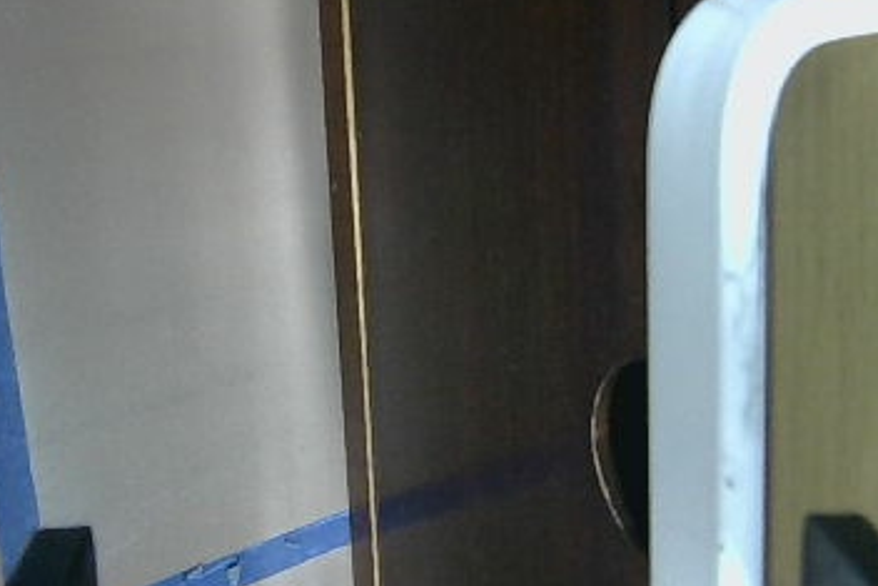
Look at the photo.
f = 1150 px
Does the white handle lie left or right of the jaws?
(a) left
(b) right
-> b
